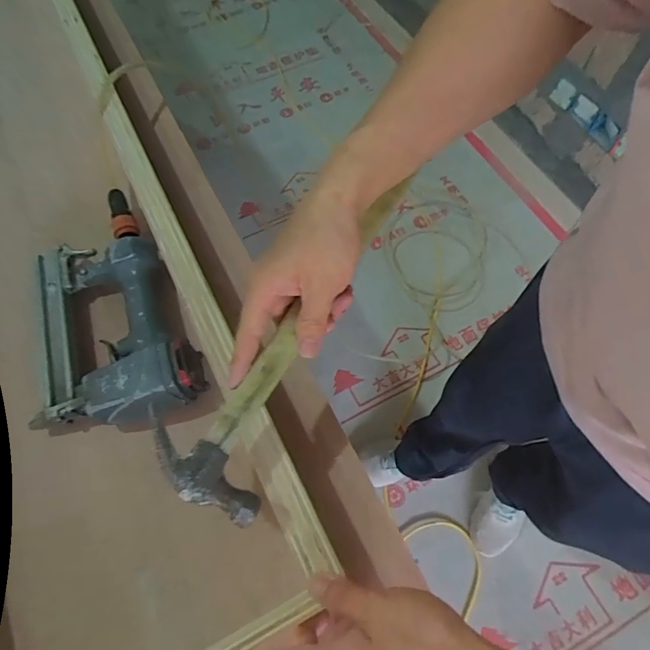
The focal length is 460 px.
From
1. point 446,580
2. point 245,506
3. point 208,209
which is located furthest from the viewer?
point 446,580

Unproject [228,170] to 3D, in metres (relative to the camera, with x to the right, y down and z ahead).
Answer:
(-0.331, -0.533, 1.584)

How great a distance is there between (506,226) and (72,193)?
1324mm

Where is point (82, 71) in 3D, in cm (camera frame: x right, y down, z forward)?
(-31.7, -33.3, 60.2)

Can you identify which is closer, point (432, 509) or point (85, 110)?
point (85, 110)

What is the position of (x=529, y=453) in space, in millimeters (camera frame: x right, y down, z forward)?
(321, 202, 721)

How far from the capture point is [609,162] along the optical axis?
1248mm

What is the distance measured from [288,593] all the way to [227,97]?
163.2 cm

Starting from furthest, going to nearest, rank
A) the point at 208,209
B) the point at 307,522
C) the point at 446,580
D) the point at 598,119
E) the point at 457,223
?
the point at 457,223 → the point at 598,119 → the point at 446,580 → the point at 208,209 → the point at 307,522

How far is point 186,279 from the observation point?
18.39 inches

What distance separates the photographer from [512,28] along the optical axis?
316 millimetres

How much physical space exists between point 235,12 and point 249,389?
195.4 cm

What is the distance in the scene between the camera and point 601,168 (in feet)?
4.132

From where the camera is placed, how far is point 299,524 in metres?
0.368

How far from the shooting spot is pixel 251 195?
156.1 cm

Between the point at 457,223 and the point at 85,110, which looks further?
the point at 457,223

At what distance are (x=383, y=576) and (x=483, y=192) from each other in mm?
1355

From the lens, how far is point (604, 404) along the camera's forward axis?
39.8 centimetres

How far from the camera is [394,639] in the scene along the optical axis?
291mm

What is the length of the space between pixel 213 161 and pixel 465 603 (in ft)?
4.850

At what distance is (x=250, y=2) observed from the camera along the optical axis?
181.4 centimetres

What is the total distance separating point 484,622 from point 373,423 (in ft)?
1.630

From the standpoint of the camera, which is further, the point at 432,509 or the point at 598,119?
the point at 598,119
